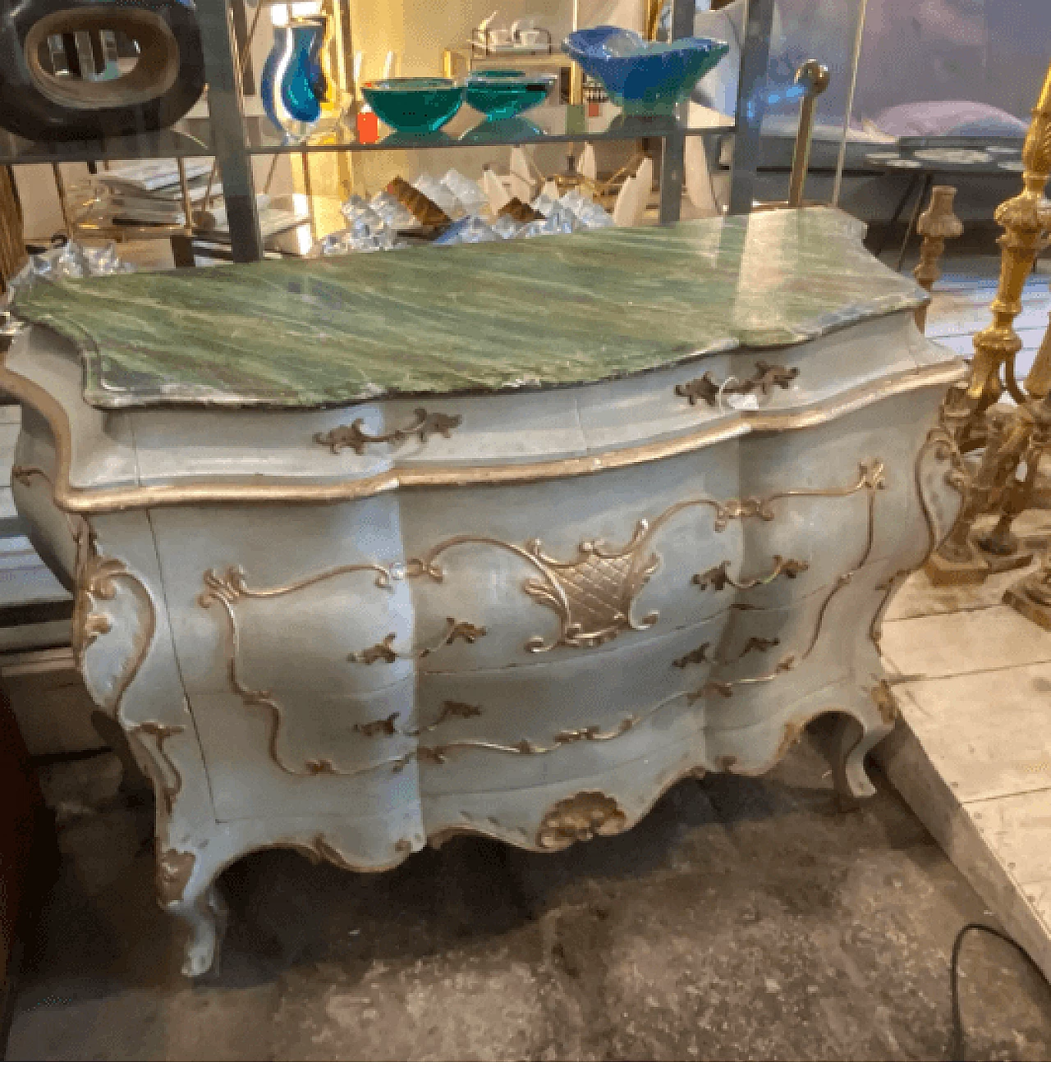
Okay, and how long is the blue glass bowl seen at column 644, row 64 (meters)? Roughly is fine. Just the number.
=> 0.3
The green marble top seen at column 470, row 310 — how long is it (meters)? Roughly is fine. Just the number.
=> 1.4
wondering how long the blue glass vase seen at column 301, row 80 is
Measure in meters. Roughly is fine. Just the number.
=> 0.2
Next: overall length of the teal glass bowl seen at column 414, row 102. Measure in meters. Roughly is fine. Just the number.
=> 0.2
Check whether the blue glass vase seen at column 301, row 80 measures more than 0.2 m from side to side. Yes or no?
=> no
